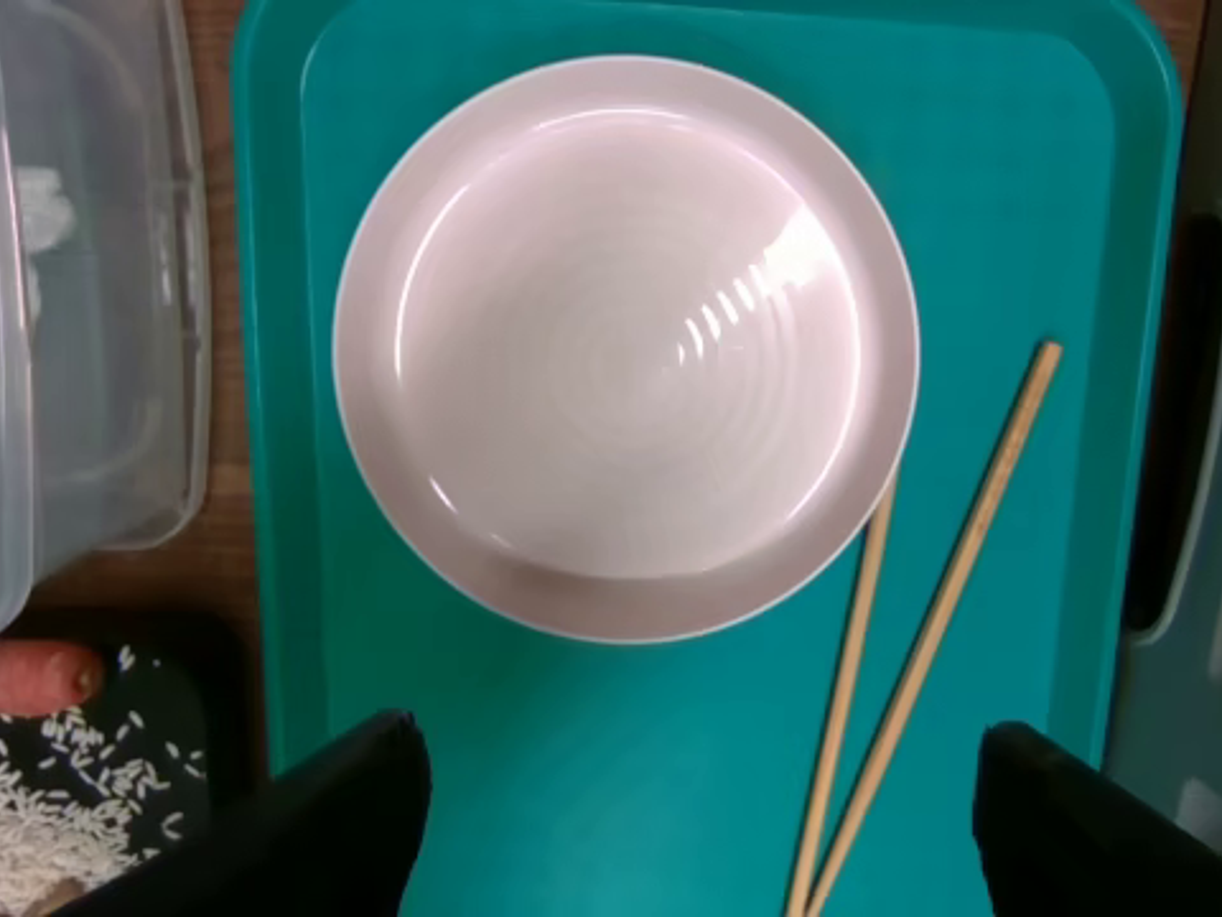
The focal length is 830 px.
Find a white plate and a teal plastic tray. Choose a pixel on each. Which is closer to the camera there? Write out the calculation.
White plate: pixel (627, 317), depth ≈ 27.6 cm
Teal plastic tray: pixel (619, 752), depth ≈ 30.9 cm
Compare the depths: 27.6 < 30.9
Closer to the camera: white plate
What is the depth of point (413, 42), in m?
0.26
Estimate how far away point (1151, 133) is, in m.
0.28
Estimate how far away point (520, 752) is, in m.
0.31
